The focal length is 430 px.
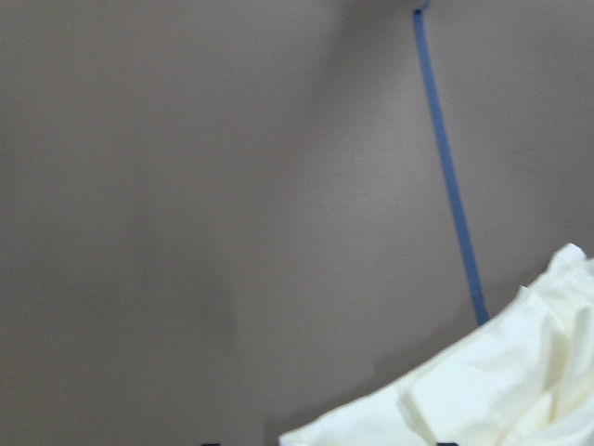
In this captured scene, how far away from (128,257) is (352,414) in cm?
16.8

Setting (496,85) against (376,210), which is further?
(496,85)

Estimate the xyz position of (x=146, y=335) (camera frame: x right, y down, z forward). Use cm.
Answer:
(-9.0, 6.6, 25.8)

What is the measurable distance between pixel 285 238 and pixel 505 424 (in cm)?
18.4

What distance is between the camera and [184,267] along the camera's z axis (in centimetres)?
27.5

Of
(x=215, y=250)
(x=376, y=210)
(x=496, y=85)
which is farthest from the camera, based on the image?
(x=496, y=85)

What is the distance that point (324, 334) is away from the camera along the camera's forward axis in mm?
275

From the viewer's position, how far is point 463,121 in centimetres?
35.1

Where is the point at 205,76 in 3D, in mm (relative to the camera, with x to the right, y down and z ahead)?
(-69, -112, 324)

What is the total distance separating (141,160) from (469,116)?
25.8 centimetres

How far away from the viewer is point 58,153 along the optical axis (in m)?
0.286

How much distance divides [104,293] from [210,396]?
0.089m

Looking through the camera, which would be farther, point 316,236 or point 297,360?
point 316,236

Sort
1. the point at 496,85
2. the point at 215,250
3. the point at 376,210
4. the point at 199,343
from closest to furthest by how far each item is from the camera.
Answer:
1. the point at 199,343
2. the point at 215,250
3. the point at 376,210
4. the point at 496,85

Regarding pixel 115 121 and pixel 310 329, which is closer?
pixel 310 329

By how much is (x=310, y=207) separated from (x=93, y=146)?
15.3 centimetres

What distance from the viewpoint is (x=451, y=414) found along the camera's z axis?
0.270 m

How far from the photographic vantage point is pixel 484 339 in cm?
28.8

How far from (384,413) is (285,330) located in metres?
0.078

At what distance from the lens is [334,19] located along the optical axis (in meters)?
0.363

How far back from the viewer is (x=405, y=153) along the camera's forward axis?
1.087 ft

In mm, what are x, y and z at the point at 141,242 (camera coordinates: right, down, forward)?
(-100, 11, 276)

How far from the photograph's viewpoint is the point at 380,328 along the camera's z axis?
0.924ft
